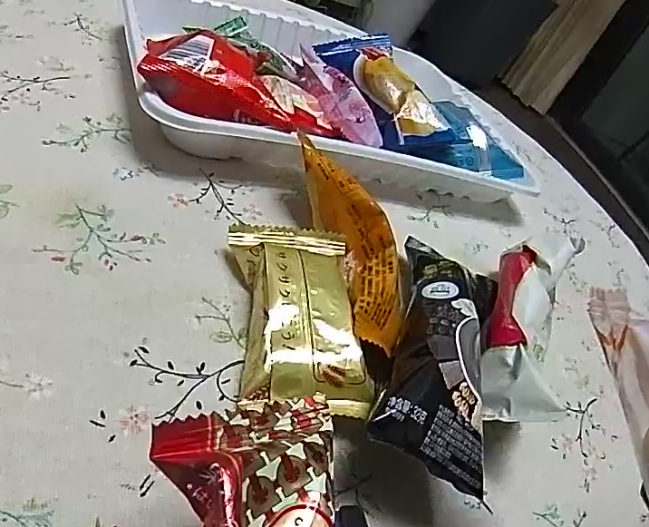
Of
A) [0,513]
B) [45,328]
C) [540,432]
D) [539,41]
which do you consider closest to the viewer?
[0,513]

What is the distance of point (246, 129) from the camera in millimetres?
261

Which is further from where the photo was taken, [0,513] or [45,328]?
[45,328]

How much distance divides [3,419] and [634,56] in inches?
117.09

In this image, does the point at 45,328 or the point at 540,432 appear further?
the point at 540,432

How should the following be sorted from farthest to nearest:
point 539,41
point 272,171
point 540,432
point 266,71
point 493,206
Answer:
point 539,41 > point 493,206 > point 266,71 > point 272,171 > point 540,432

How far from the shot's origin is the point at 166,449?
110 millimetres

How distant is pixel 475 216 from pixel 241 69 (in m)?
0.180

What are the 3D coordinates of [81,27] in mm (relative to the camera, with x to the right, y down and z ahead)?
(-167, -178, 353)

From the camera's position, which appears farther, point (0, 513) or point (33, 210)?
point (33, 210)

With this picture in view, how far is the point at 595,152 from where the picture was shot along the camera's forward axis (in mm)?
2454

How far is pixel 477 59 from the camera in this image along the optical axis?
213.8 centimetres

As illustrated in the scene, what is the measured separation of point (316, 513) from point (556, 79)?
266.2 centimetres

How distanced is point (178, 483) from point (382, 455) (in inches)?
4.09

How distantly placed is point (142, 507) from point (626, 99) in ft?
9.878

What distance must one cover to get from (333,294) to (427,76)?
1.120 feet

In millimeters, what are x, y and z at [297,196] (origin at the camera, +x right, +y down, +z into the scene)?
(-14, -35, 292)

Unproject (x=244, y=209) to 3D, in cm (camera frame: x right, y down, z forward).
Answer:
(-3.8, -2.7, 26.6)

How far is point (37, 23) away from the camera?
1.107 ft

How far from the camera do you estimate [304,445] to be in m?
0.114

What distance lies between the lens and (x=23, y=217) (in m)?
0.206

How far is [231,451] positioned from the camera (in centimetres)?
11.1

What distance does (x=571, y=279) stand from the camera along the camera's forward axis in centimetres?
37.0
